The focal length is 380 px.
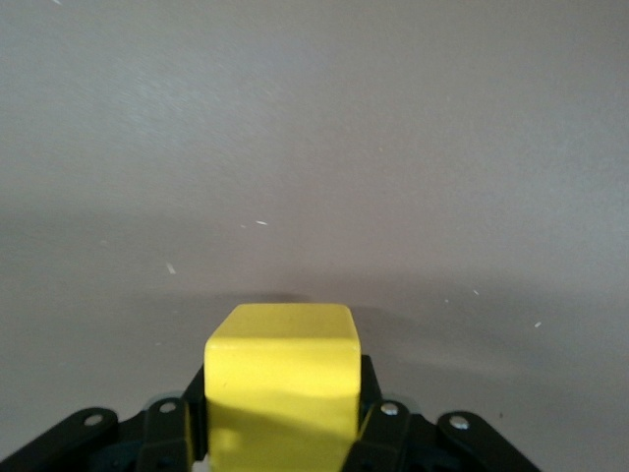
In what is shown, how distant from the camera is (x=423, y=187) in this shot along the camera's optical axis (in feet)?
0.613

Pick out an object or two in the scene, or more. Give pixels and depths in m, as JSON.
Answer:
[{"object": "block", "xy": [282, 388], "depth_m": 0.119}]

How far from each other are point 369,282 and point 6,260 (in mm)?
190

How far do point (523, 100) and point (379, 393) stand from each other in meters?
0.152

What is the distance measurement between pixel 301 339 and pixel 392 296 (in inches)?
3.28

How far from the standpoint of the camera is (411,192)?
0.187 meters

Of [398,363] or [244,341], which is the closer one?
[244,341]

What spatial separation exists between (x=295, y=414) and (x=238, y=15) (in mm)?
177

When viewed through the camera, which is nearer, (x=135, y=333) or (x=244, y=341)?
(x=244, y=341)

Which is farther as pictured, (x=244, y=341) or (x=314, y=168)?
(x=314, y=168)

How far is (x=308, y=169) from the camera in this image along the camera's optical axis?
0.188 metres

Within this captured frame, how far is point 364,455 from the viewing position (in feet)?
0.290

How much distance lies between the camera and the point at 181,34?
0.183 m

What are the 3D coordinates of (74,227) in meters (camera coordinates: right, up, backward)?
(-0.126, 0.005, -0.195)

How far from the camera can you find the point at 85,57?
0.186 meters

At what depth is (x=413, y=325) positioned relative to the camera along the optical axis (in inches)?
7.64

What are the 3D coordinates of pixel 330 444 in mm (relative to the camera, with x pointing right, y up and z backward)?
(4, -67, -121)

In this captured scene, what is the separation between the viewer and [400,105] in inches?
7.22
